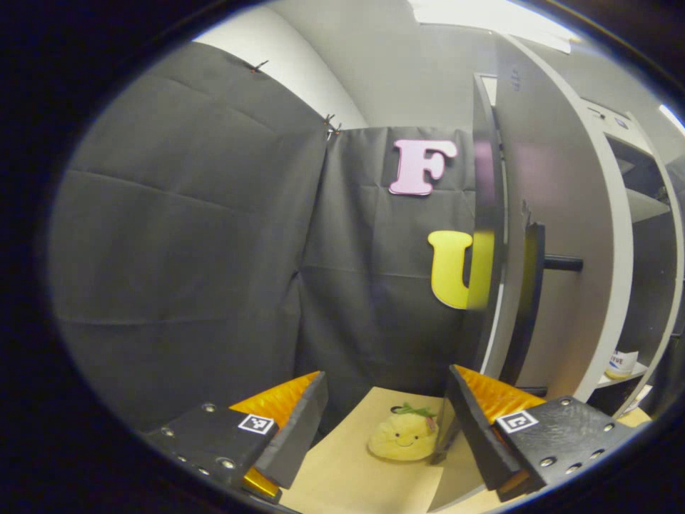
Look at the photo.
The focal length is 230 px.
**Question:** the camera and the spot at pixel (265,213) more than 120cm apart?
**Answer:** No.

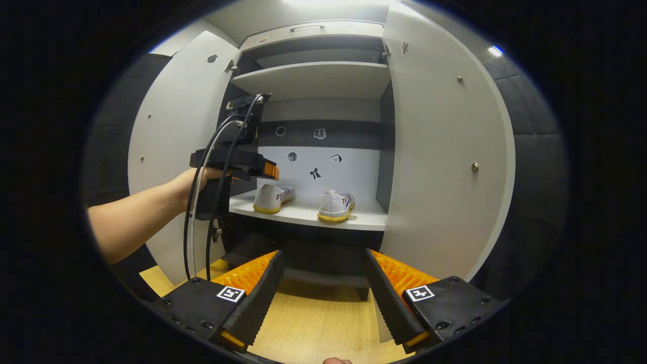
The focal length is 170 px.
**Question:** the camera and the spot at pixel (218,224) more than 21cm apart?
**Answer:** Yes.

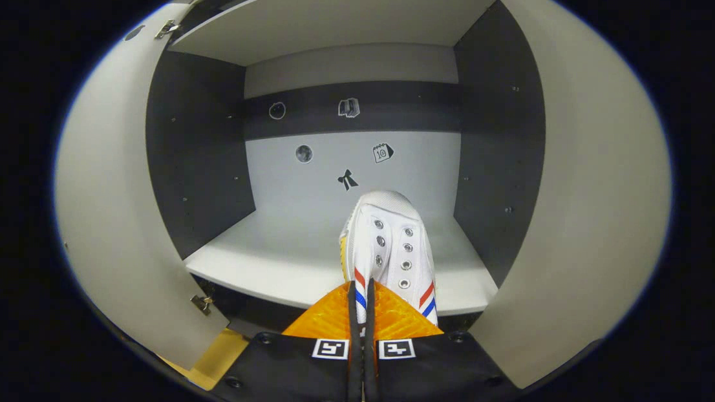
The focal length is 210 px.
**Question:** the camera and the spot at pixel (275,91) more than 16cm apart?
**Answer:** Yes.

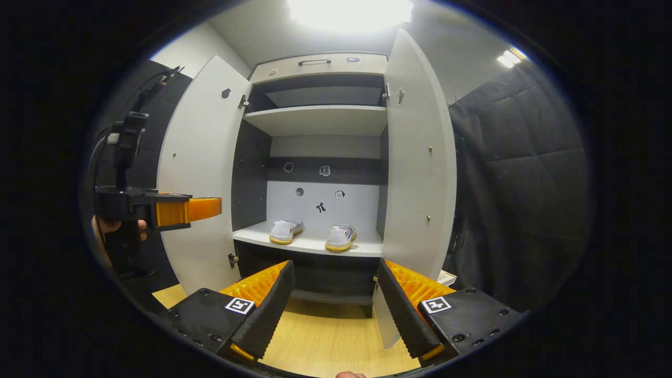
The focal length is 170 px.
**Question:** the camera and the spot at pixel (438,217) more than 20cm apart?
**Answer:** No.

